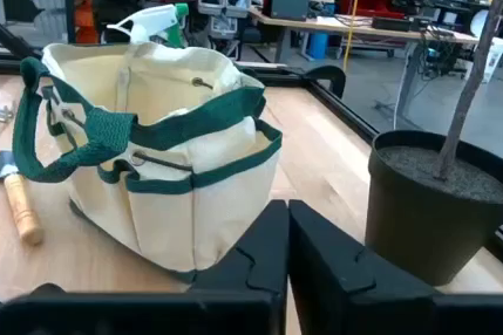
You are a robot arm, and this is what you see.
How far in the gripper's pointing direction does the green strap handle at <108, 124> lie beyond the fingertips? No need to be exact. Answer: approximately 8 centimetres
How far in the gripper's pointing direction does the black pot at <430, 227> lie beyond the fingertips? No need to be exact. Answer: approximately 15 centimetres
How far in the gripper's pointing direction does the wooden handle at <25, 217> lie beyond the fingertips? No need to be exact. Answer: approximately 17 centimetres
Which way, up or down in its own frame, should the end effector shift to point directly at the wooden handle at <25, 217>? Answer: down
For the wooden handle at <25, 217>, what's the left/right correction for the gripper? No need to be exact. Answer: 19 centimetres to the left
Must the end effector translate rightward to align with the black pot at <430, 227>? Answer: yes
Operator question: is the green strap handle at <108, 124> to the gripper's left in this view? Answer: yes
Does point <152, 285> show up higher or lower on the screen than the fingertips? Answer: lower
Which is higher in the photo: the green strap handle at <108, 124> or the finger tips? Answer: the green strap handle at <108, 124>
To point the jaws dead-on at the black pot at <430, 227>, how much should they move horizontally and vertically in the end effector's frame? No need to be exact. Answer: 12 centimetres to the right; 10 centimetres down
